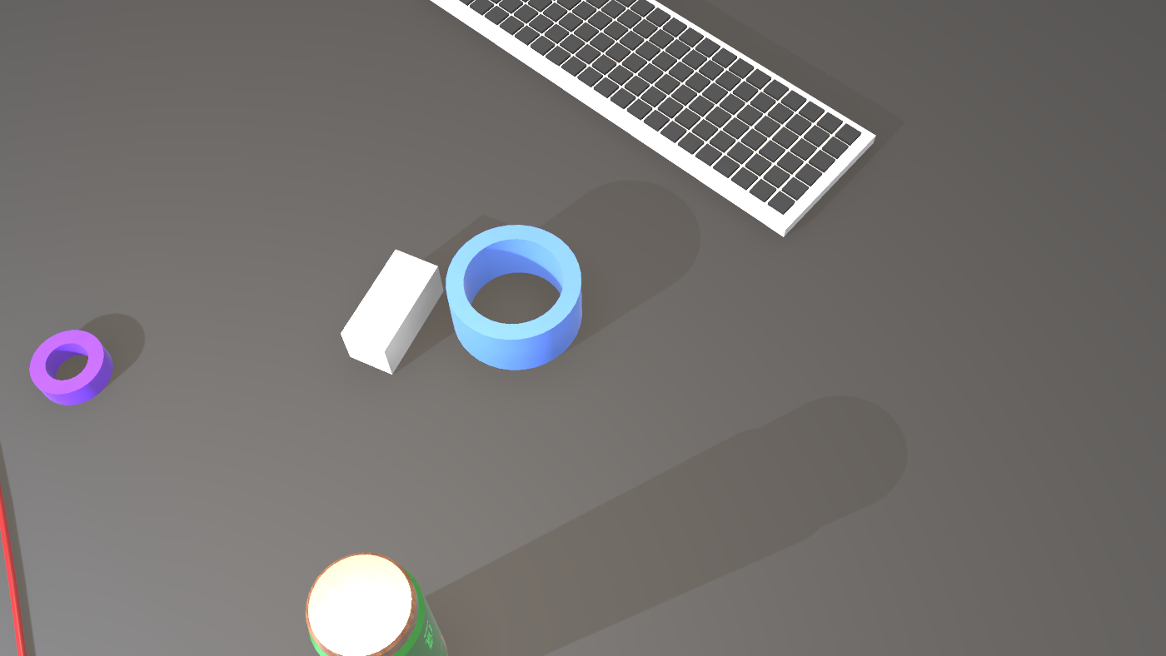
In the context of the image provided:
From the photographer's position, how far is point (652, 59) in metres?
1.01

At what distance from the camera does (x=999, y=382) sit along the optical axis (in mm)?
858

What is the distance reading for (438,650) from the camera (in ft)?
2.33

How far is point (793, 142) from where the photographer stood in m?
0.96

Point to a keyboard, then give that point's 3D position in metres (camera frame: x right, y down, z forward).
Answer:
[682, 96], at (0.087, -0.201, 0.980)

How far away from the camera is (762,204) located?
92.6cm

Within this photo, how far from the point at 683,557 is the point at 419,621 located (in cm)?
22.0

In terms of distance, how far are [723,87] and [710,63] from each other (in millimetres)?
28

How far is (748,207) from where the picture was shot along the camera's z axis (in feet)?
3.05

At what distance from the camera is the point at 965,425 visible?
840mm

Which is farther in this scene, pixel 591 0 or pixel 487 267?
pixel 591 0

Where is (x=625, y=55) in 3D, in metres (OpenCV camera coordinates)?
(0.038, -0.243, 1.005)

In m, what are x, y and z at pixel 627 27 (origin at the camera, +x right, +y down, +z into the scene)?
(0.041, -0.274, 1.026)

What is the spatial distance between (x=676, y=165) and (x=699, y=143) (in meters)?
0.03

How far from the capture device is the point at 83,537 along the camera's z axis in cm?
80.5

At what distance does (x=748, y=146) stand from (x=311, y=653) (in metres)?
0.53

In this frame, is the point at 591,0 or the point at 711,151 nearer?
the point at 711,151

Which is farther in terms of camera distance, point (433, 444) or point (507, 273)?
point (507, 273)
